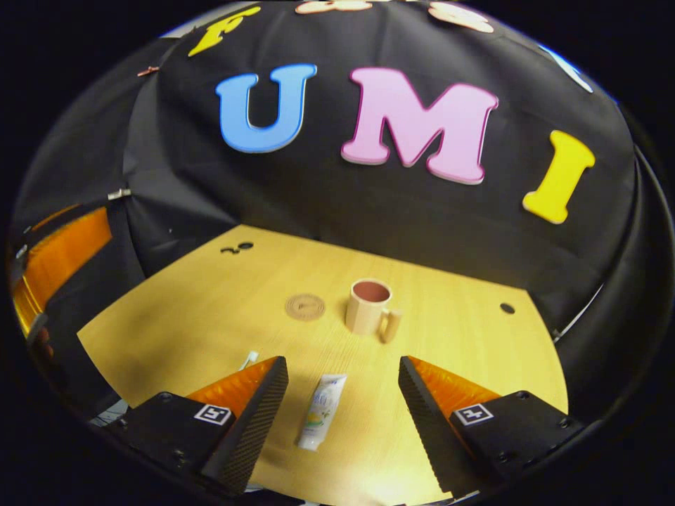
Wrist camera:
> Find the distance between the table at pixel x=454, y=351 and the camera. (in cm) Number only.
36.4
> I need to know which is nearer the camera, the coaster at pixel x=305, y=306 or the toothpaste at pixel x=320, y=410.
toothpaste
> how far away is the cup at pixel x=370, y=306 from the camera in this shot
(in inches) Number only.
14.4
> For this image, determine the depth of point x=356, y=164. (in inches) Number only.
20.7
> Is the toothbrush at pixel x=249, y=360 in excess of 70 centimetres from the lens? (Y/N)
N
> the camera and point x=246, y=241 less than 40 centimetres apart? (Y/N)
N
